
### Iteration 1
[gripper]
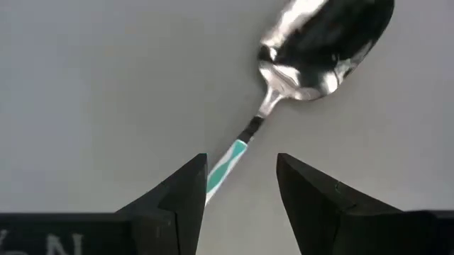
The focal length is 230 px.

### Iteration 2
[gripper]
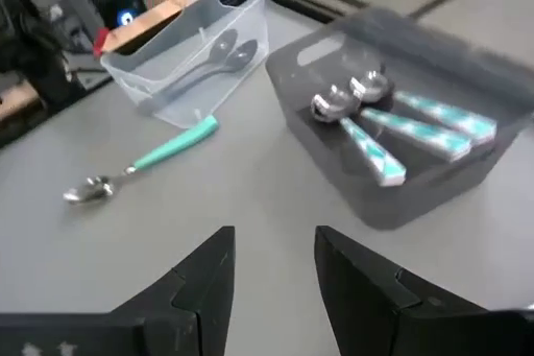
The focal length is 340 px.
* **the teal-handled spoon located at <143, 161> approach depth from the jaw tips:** 11.1 inches
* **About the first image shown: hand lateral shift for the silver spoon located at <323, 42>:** 1.3 inches right
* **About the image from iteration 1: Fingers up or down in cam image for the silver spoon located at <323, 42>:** up
